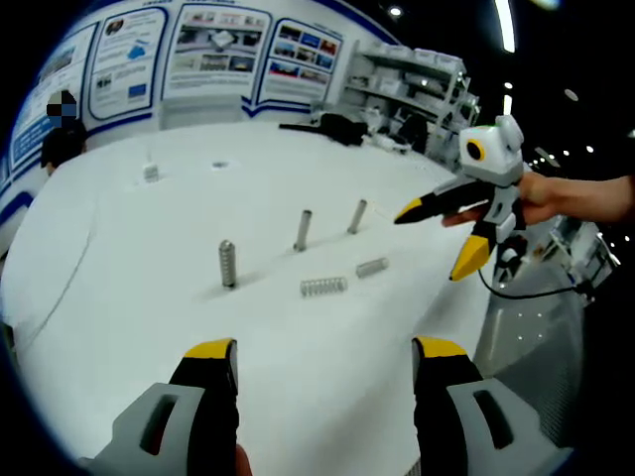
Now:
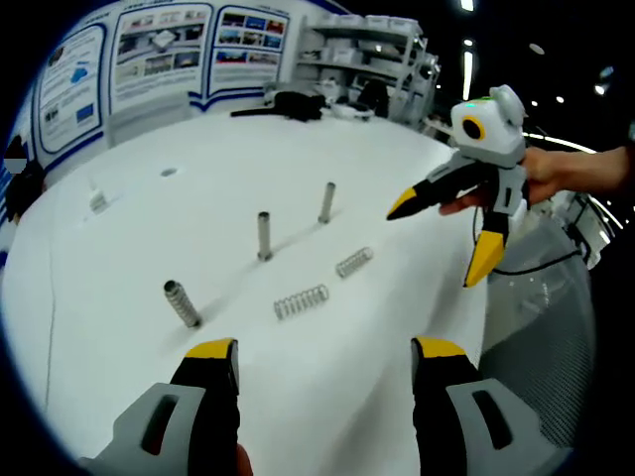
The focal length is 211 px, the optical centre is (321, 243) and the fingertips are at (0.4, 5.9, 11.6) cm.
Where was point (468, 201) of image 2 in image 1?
[468, 216]
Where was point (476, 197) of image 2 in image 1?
[475, 213]
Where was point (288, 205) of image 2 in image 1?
[324, 213]
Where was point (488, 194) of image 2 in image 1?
[485, 210]
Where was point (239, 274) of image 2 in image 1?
[275, 257]
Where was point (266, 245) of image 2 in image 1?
[303, 238]
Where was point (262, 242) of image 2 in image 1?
[300, 235]
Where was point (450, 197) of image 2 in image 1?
[452, 211]
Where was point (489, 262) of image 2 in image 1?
[474, 260]
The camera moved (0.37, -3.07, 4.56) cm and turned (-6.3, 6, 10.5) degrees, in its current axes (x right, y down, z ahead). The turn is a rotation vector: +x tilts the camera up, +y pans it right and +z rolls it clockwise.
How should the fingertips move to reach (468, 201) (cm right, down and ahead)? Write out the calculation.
Same point in image 1: (468, 216)
Lens distortion: too large to triangulate
Depth ≈ 19.0 cm
Right of the camera ≈ 16.5 cm
Down from the camera ≈ -4.6 cm
Offset = (right, down, depth) - fingertips = (16.5, -4.6, 19.0) - (0.4, 5.9, 11.6) = (16.1, -10.5, 7.4) cm
Would the fingertips close on that exact spot? no
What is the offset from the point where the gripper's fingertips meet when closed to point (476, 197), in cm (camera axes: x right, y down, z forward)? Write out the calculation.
Same point in image 1: (475, 213)
Lens distortion: too large to triangulate
Depth ≈ 18.1 cm
Right of the camera ≈ 17.0 cm
Down from the camera ≈ -4.9 cm
Offset = (right, down, depth) - fingertips = (17.0, -4.9, 18.1) - (0.4, 5.9, 11.6) = (16.6, -10.8, 6.5) cm
Would the fingertips close on that exact spot? no
